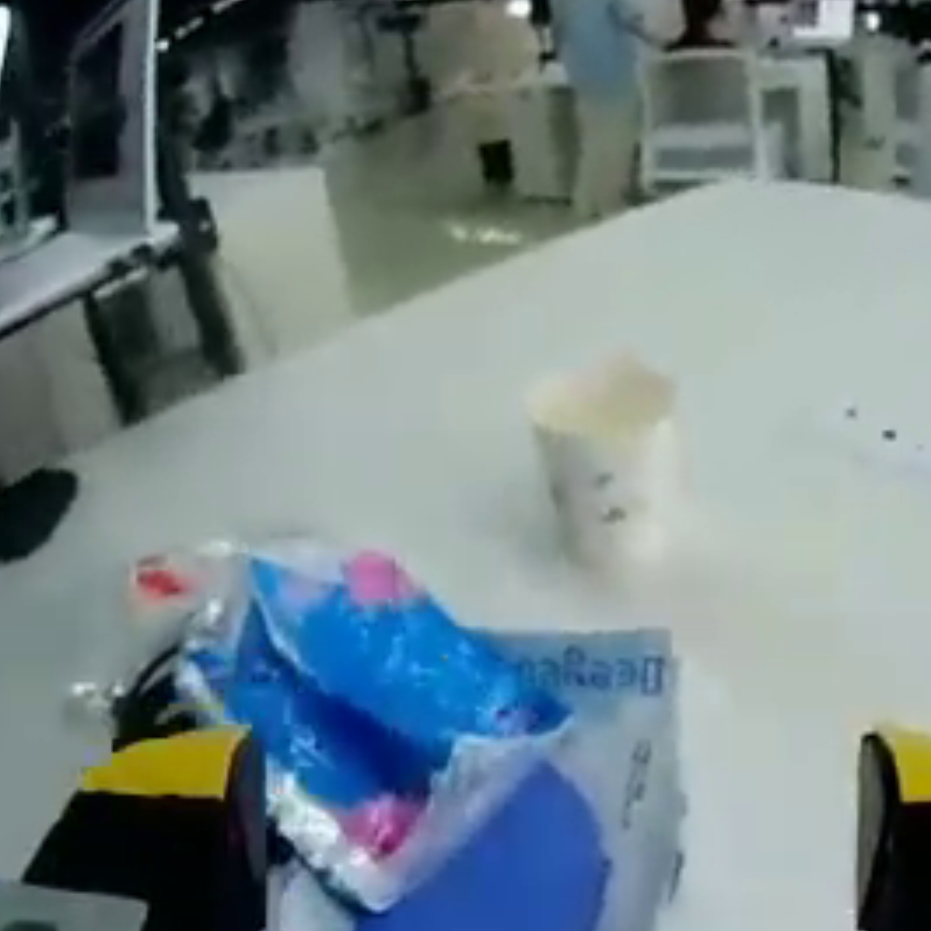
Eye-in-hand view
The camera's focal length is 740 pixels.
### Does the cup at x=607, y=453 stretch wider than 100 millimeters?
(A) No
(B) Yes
A

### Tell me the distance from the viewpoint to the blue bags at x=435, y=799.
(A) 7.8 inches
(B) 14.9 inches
A

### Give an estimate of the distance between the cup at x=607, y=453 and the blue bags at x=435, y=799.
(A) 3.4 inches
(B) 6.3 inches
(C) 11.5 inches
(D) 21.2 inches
B

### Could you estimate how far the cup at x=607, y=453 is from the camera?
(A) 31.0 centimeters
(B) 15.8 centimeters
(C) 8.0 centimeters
A

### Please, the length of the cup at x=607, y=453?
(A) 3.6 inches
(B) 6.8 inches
A

